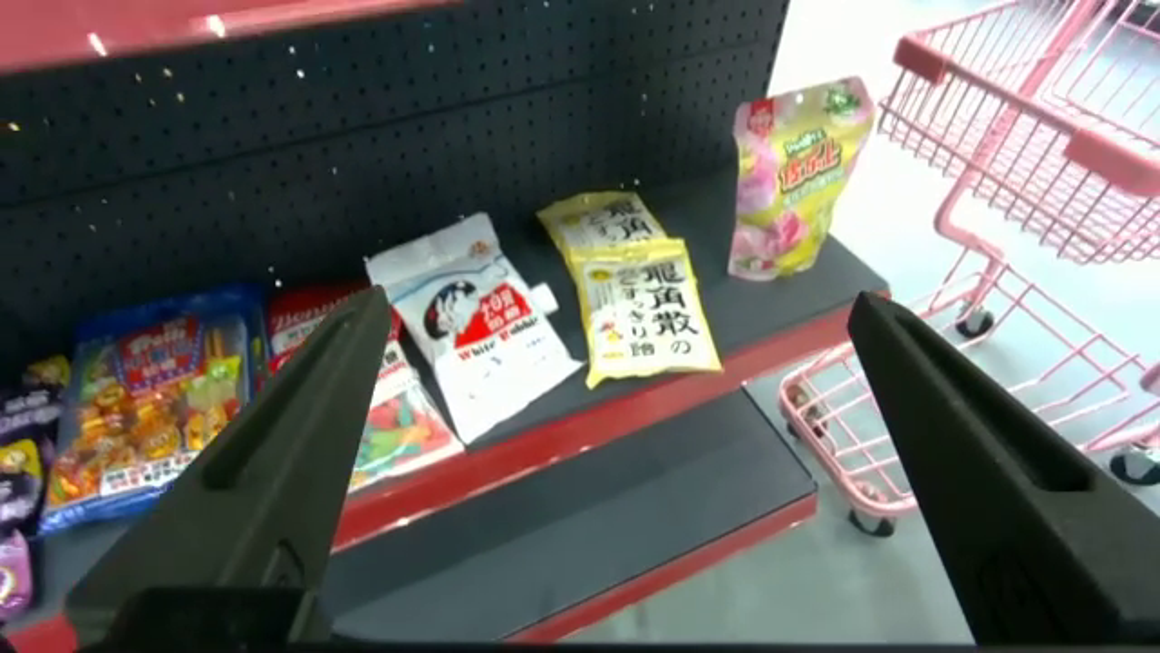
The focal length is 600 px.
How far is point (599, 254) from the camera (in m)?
0.670
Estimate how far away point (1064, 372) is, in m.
1.269
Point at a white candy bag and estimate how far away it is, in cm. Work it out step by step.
Pixel: (493, 350)
Endpoints: (421, 349), (524, 284)
Size in the image = √((524 − 421)² + (349 − 284)²) = 122 px
True size ≈ 12.0 cm
Depth = focal length × true size / size in the image = 600 × 12.0 / 122 = 59.0 cm
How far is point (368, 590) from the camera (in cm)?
81.3
